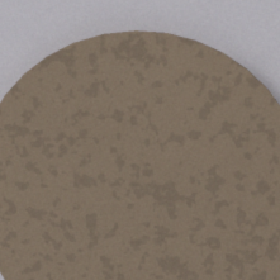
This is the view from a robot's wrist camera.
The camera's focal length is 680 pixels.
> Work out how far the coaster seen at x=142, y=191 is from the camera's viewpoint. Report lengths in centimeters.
19.9 centimeters
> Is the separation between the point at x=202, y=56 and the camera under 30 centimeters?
yes
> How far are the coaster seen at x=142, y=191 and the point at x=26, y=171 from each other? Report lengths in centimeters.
3.4 centimeters
